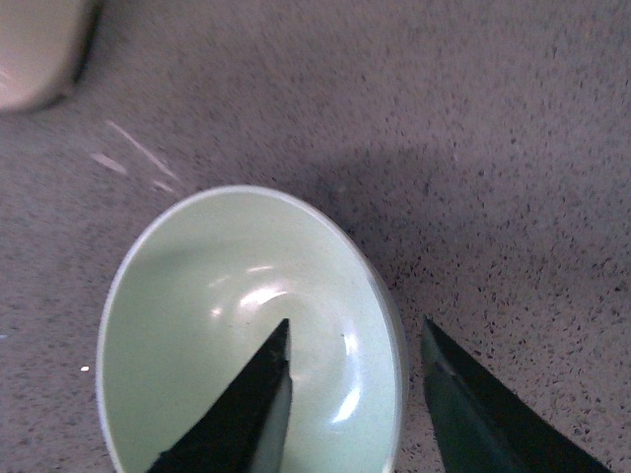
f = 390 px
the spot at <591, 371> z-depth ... 17.7 centimetres
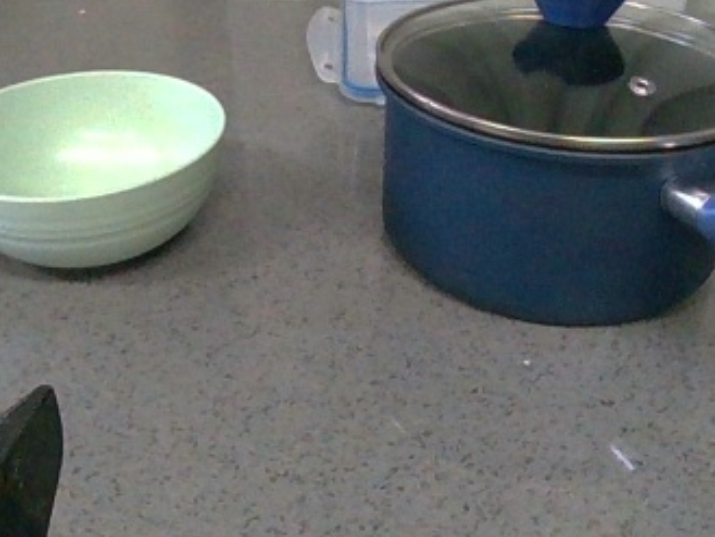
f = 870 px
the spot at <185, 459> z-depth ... 30.1 centimetres
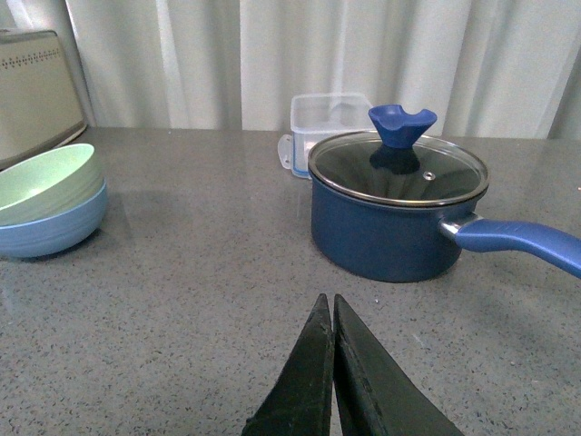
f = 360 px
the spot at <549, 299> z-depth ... 31.6 centimetres
